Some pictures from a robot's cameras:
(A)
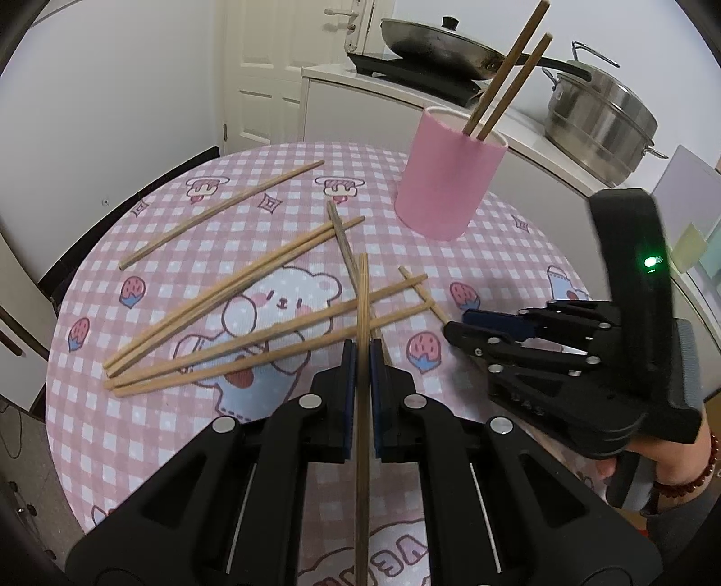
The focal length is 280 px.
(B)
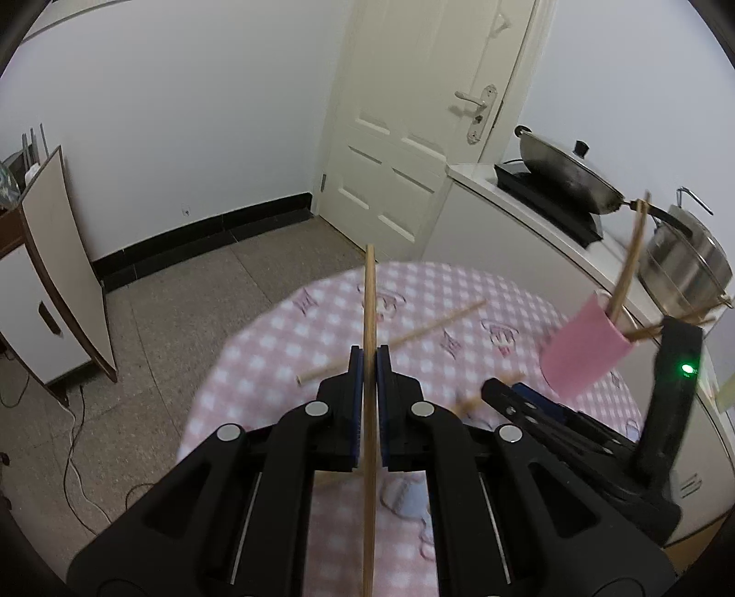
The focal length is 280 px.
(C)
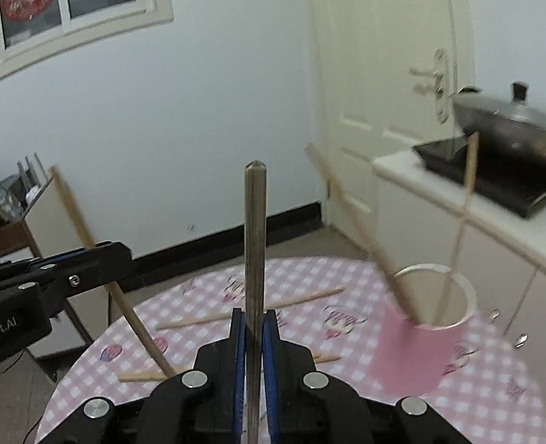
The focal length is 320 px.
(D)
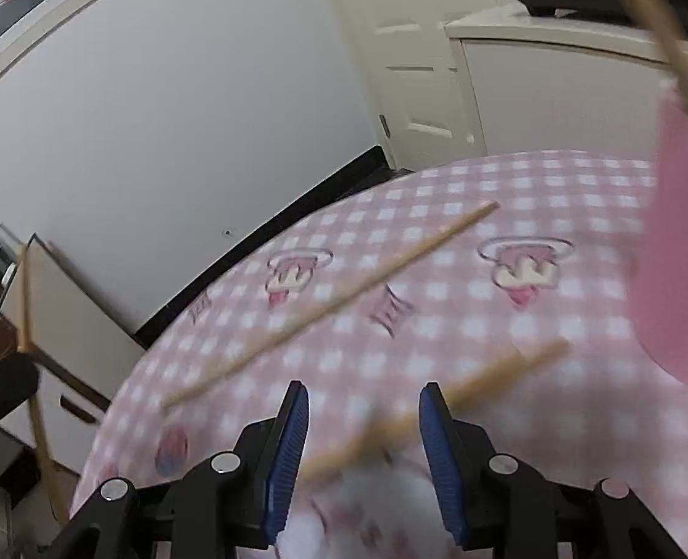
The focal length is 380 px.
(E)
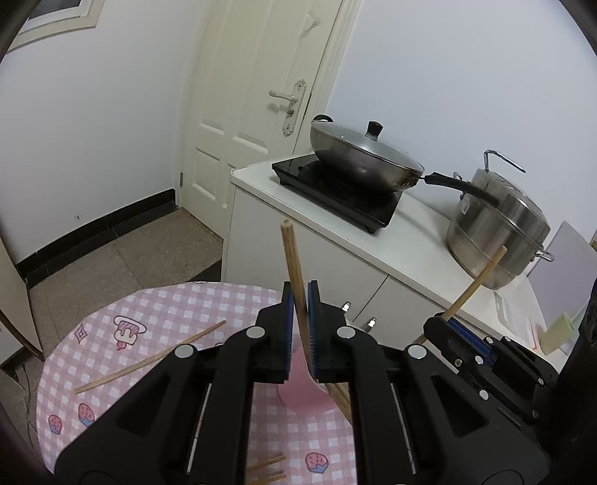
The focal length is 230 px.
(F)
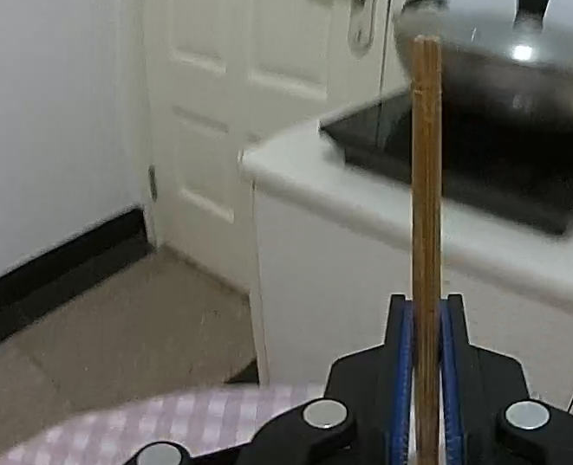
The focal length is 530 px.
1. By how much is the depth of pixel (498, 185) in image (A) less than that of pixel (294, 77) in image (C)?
44.2 inches.
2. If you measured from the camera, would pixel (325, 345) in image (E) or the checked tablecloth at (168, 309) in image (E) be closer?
Pixel (325, 345) in image (E).
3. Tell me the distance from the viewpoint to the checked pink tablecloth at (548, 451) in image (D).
About 4.8 inches.
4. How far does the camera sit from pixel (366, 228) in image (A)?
About 10.0 inches.
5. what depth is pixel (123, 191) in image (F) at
About 69.2 inches.
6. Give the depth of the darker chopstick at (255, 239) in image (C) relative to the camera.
About 3.6 inches.
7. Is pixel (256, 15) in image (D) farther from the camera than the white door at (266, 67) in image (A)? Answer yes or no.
Yes.
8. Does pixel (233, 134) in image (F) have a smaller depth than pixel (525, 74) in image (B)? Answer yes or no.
No.
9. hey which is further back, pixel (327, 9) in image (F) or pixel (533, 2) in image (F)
Pixel (327, 9) in image (F).
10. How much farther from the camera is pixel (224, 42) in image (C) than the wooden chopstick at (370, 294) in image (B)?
47.9 inches.
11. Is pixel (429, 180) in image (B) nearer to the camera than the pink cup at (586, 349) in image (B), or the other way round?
The pink cup at (586, 349) in image (B).
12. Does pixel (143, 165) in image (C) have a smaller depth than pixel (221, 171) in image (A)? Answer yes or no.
No.
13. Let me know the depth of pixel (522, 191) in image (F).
About 17.1 inches.
